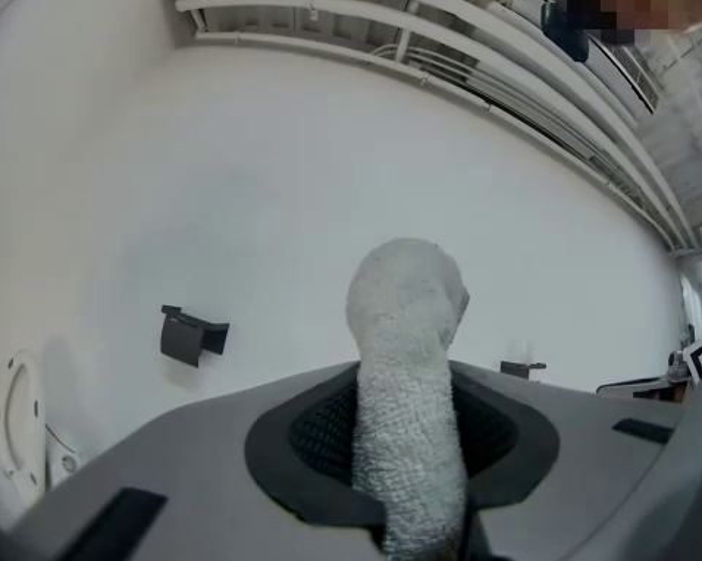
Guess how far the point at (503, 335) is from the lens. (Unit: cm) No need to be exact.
79 cm from the camera.

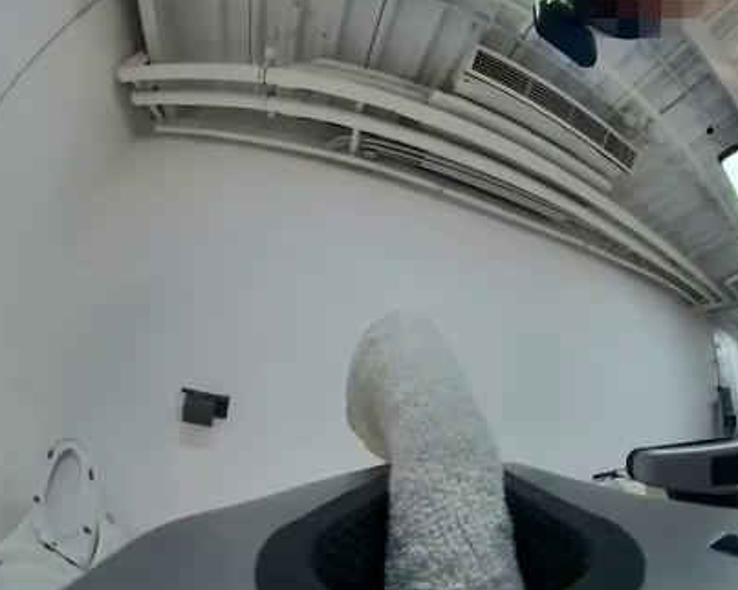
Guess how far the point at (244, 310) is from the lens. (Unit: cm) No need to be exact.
139 cm from the camera.

